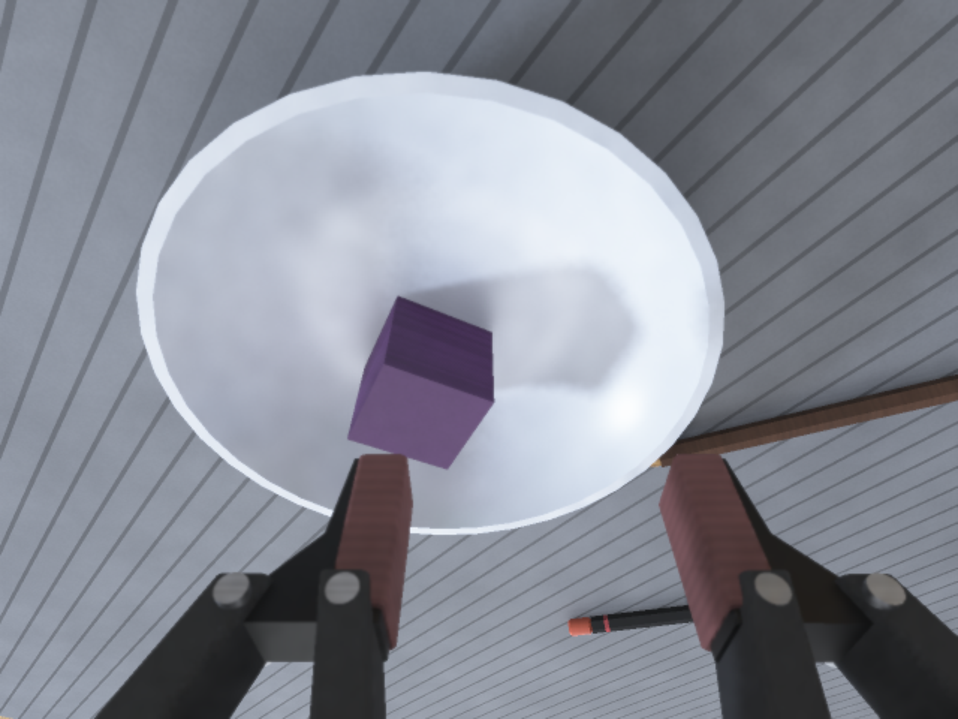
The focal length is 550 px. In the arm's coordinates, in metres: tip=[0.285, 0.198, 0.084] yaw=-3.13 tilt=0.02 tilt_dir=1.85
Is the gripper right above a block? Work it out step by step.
Block: pixel (424, 385)
Spot straight below the gripper: (520, 313)
Offset right in the picture ≈ -0.023 m
Offset up in the picture ≈ -0.001 m
Picture right, in the arm's axes = (cos(yaw), sin(yaw)) = (cos(-3.13), sin(-3.13)) = (-1.000, -0.012)
Picture up, in the arm's axes = (-sin(yaw), cos(yaw)) = (0.012, -1.000)
Move = offset right × picture right + offset up × picture up = -0.023 × (-1.000, -0.012) + (-0.001) × (0.012, -1.000) = (0.023, 0.001) m
Target = tip + move = (0.285, 0.198) + (0.023, 0.001) = (0.308, 0.199) m
Distance to move = √(0.023² + 0.001²) = 0.023 m
Lined up (within 0.02 m)? 0.023 ≥ 0.02, so no
